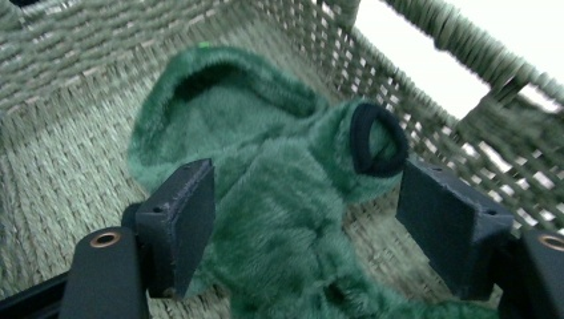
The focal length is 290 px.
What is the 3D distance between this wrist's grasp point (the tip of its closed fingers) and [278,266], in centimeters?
5.6

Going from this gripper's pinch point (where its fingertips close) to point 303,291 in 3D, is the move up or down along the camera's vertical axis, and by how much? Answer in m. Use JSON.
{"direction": "down", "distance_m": 0.057}

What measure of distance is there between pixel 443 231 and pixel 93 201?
0.746 ft

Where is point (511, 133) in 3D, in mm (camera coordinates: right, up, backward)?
(97, 11, -121)

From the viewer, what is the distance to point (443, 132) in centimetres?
15.6

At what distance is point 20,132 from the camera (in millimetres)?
237

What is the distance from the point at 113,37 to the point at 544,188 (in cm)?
30.6

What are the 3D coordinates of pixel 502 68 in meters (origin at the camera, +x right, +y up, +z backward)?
(0.083, 0.034, -0.108)

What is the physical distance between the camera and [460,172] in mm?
163

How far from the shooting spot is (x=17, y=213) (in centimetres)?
20.9

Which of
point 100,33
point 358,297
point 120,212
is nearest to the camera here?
point 358,297

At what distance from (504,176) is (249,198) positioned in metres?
0.13

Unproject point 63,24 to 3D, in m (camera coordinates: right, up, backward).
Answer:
(-0.166, 0.102, -0.217)

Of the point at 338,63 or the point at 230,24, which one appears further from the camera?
the point at 230,24

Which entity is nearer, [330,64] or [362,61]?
[362,61]

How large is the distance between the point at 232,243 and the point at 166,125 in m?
0.10

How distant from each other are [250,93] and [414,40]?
156mm

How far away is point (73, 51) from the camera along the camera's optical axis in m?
0.23

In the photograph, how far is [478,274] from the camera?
0.07m

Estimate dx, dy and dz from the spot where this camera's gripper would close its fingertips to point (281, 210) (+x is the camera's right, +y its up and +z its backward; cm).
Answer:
(-1.0, -1.9, -3.7)

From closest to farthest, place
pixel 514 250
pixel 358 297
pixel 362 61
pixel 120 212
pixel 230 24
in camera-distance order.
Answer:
pixel 514 250, pixel 358 297, pixel 362 61, pixel 120 212, pixel 230 24

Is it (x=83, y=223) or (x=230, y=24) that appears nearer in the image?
(x=83, y=223)

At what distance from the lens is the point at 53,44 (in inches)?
8.78

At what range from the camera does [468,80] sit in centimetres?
23.6

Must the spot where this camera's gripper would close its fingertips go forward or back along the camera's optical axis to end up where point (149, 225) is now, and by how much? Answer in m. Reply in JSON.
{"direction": "back", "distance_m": 0.047}

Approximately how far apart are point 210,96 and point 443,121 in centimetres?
15.9

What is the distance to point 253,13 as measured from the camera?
274 millimetres
